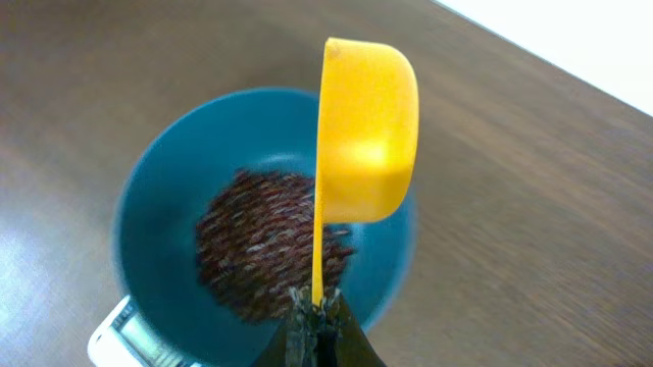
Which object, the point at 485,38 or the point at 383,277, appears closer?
the point at 383,277

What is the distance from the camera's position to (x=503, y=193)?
30.4 cm

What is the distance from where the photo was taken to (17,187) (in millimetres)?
303

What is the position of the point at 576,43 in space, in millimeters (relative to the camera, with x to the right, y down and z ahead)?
(257, -142, 333)

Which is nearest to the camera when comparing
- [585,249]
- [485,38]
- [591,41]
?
[585,249]

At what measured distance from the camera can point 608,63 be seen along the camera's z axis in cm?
32.9

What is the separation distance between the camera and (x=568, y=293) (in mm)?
271

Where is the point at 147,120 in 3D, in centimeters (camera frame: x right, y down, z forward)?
(-17.6, -6.2, 33.0)

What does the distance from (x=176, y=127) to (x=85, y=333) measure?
7.31 inches

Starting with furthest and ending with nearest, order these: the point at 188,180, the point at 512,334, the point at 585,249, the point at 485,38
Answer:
the point at 485,38, the point at 585,249, the point at 512,334, the point at 188,180

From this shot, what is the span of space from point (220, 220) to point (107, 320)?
0.114 m

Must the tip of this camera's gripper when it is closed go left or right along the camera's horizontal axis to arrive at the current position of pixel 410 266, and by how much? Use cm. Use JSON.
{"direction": "right", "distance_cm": 7.3}

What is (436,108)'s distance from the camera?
0.337 m

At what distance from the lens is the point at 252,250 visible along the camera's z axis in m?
0.237

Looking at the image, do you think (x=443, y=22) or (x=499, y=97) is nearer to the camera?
(x=499, y=97)

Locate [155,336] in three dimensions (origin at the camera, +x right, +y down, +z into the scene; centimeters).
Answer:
(-8.3, 7.7, 16.3)

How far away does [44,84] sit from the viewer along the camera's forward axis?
0.346m

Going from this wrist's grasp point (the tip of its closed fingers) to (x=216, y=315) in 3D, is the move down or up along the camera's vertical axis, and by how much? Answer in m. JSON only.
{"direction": "down", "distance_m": 0.051}

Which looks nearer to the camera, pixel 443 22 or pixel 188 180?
pixel 188 180

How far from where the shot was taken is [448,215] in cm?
29.5

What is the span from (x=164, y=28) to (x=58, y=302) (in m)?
0.297

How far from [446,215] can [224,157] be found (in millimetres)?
195

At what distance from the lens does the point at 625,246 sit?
286 mm

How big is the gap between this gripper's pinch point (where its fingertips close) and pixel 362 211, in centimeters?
3.2

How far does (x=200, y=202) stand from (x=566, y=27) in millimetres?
385

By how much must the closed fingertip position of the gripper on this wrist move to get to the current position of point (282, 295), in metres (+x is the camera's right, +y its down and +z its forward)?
(-0.028, 0.042, 0.131)

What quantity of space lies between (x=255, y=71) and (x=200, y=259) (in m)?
0.210
